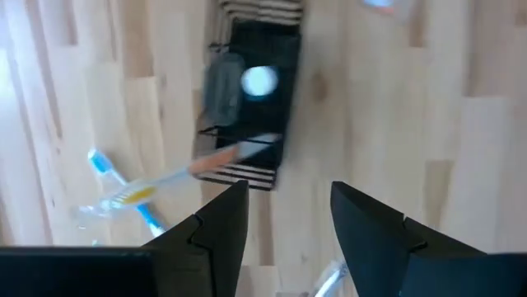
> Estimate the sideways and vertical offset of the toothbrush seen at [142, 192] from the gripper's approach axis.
left by 9.5 cm, then down by 3.4 cm
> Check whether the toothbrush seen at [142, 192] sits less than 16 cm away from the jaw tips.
yep
